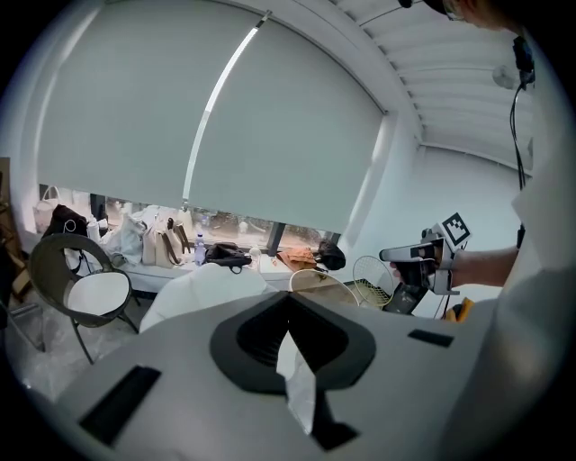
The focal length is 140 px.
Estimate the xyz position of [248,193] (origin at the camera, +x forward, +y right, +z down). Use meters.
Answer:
(0.983, -0.289, -0.267)

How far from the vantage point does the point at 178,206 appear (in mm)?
783

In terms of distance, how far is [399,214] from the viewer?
192.2 cm

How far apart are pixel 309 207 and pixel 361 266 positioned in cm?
142.4

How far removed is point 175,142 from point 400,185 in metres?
2.641

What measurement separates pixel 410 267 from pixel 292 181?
1.025m

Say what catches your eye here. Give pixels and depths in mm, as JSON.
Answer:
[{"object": "seat", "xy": [208, 284], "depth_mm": 680}]

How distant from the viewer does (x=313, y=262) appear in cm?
136.1

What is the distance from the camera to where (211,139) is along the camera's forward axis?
722mm

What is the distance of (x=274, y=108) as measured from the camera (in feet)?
2.625

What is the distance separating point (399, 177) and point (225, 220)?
2.426 metres

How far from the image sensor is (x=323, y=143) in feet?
3.568

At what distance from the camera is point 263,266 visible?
118.0cm

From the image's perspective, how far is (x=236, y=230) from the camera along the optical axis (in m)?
1.517

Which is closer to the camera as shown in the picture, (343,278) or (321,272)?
(321,272)

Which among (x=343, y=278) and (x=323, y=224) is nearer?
(x=323, y=224)

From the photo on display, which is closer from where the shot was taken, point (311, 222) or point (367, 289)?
point (311, 222)

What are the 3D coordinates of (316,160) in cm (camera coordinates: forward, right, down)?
(112.7, 26.0, -60.8)
